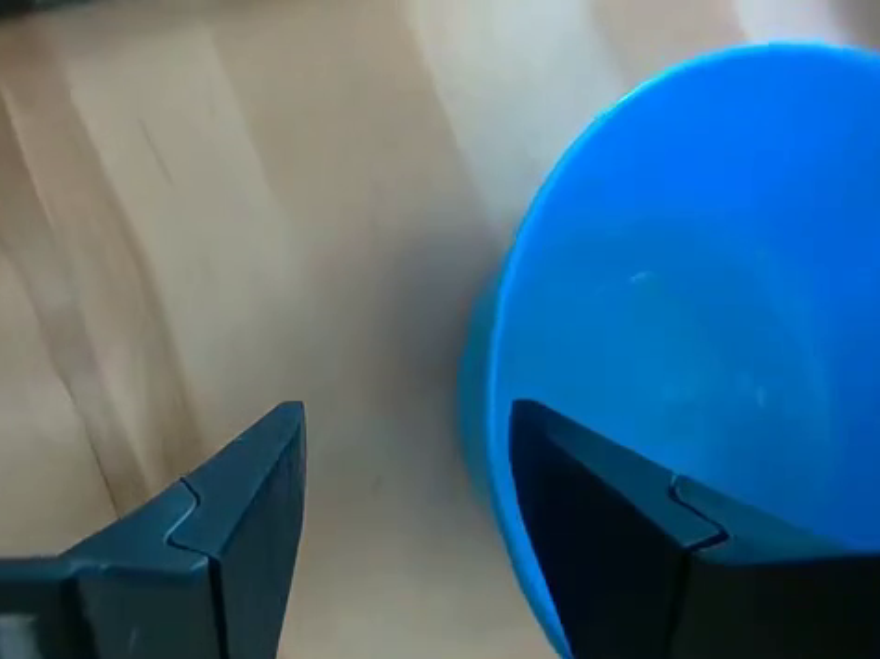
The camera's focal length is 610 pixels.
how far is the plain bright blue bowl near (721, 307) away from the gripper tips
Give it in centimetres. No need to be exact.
Roughly 8 cm
